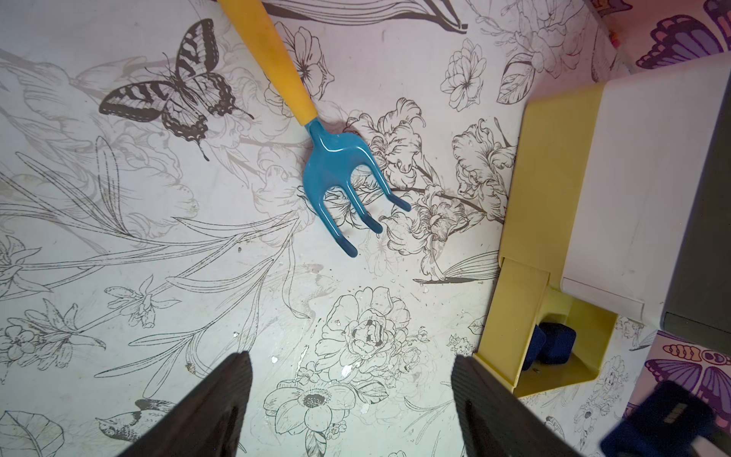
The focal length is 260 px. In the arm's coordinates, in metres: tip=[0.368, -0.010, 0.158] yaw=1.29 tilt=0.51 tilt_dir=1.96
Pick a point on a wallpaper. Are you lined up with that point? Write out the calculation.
Wallpaper: at (171, 258)
Where the gripper would land: (287, 257)
Error right in the picture ≈ -0.087 m
Error up in the picture ≈ 0.010 m
Picture right, in the arm's axes = (cos(yaw), sin(yaw)) = (cos(1.29), sin(1.29)) = (0.277, 0.961)
Picture up, in the arm's axes = (-sin(yaw), cos(yaw)) = (-0.961, 0.277)
Move = error right × picture right + error up × picture up = -0.087 × (0.277, 0.961) + 0.010 × (-0.961, 0.277) = (-0.034, -0.081) m
Goal = tip + move = (0.368, -0.010) + (-0.034, -0.081) = (0.334, -0.091) m
Distance to move = √((-0.034)² + (-0.081)²) = 0.088 m
Lined up (within 0.02 m)? 0.088 ≥ 0.02, so no
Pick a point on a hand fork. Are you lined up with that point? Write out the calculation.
Hand fork: at (341, 151)
Where the gripper would land: (287, 257)
Error right in the picture ≈ 0.047 m
Error up in the picture ≈ 0.089 m
Picture right, in the arm's axes = (cos(yaw), sin(yaw)) = (cos(1.29), sin(1.29)) = (0.277, 0.961)
Picture up, in the arm's axes = (-sin(yaw), cos(yaw)) = (-0.961, 0.277)
Move = error right × picture right + error up × picture up = 0.047 × (0.277, 0.961) + 0.089 × (-0.961, 0.277) = (-0.073, 0.070) m
Goal = tip + move = (0.368, -0.010) + (-0.073, 0.070) = (0.295, 0.060) m
Distance to move = √((-0.073)² + 0.070²) = 0.101 m
Lined up (within 0.02 m)? 0.101 ≥ 0.02, so no
